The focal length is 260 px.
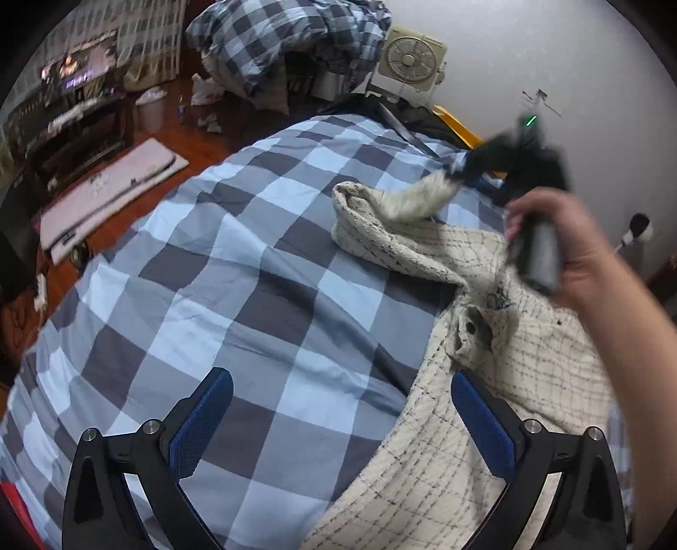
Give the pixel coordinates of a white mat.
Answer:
(105,191)

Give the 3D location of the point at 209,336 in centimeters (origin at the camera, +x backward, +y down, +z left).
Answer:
(-24.4, 4.6, 14.0)

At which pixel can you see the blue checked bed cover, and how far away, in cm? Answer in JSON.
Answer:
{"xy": [237, 305], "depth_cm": 27.2}

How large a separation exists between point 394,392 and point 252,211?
1.014 feet

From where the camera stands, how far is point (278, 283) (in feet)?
0.941

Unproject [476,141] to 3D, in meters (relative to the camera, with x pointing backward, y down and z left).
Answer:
(-0.633, -0.466, -0.412)

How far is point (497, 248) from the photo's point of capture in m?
0.403

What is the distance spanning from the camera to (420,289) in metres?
0.348

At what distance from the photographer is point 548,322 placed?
0.362 metres

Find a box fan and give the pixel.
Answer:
[412,59]

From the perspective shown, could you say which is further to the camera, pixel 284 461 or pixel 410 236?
pixel 410 236

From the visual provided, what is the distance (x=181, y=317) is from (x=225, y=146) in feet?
4.667

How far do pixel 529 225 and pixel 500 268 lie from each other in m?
0.264

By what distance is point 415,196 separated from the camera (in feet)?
0.995

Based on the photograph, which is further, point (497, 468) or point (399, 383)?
point (399, 383)

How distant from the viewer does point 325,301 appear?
0.897 ft

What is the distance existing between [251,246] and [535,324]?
45.6cm

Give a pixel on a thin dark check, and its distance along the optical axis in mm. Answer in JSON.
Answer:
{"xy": [438, 437], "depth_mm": 230}

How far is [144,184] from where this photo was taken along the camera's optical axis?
0.902 m

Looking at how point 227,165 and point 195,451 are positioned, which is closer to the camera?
point 195,451

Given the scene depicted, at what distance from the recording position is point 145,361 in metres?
0.211
